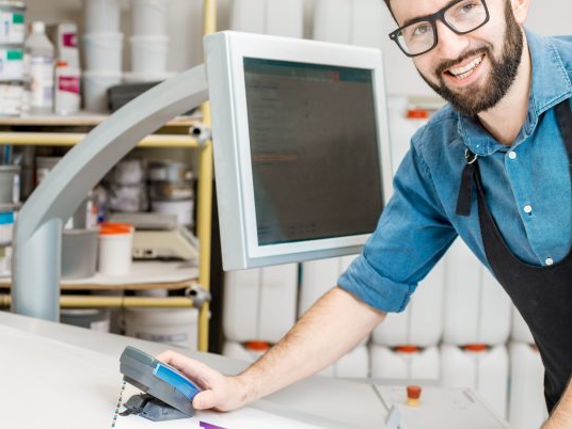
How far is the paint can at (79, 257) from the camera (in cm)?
234.2
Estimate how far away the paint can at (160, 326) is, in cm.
261.9
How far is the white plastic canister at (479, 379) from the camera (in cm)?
288.7
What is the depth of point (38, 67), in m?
2.549
